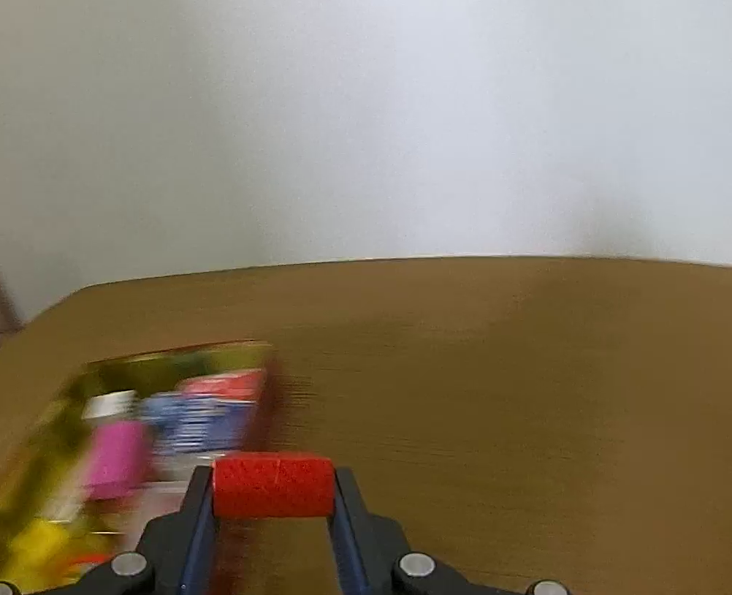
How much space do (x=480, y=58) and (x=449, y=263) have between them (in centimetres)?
24.5

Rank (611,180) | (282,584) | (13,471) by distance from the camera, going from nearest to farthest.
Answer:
1. (282,584)
2. (13,471)
3. (611,180)

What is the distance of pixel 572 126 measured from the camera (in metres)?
0.47

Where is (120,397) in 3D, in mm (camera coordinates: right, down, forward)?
(-201, 80, 328)

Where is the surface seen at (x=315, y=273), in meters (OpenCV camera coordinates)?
(-0.061, -0.030, 0.557)

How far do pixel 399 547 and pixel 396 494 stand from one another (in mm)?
185

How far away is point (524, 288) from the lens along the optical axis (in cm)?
44.8

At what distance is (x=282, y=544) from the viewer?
0.23 meters

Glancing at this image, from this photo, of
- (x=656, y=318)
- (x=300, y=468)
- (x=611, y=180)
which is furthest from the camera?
(x=611, y=180)

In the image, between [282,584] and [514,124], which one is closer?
[282,584]

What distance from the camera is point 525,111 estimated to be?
0.47 metres

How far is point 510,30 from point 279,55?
27.6 cm

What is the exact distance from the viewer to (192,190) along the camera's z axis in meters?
0.61

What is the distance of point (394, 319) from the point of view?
43.0 centimetres

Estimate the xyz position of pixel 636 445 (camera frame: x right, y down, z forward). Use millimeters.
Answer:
(187, 89, 254)

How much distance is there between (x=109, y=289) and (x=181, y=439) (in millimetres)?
507

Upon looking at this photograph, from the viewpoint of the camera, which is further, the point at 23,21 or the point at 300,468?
the point at 23,21

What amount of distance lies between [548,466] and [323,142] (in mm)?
444

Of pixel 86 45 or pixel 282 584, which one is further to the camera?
pixel 86 45

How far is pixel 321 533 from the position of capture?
238mm

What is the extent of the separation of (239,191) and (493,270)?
351mm

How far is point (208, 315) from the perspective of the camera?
50.8 cm

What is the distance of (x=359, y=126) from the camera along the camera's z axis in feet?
1.72
